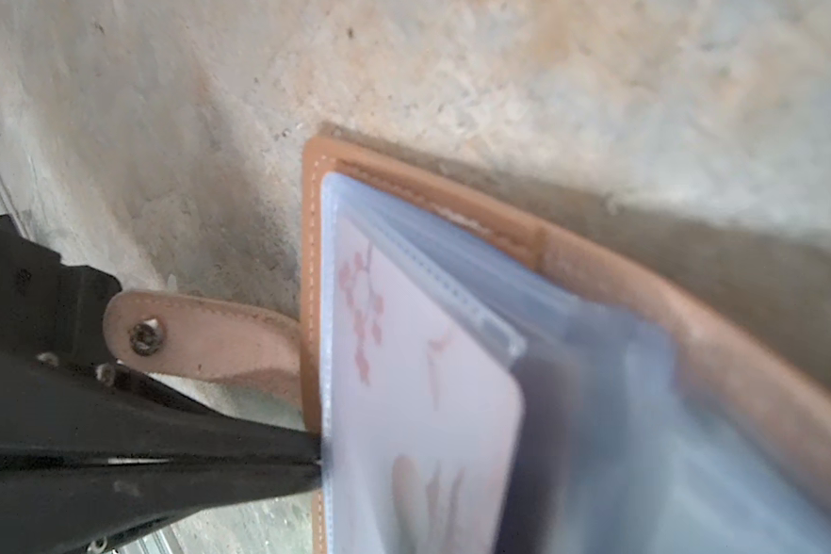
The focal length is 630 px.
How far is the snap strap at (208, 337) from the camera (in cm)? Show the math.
True span ≈ 2.0 cm
Edge pixels: (198, 380), (217, 300)
Apparent span = sqrt((217 - 198)^2 + (380 - 300)^2) = 82 px
Distance from the camera = focal length * true span / apparent span = 630 * 2.0 / 82 = 15.4 cm
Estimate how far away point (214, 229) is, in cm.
17.5
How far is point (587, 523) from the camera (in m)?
0.07
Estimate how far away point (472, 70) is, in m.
0.09
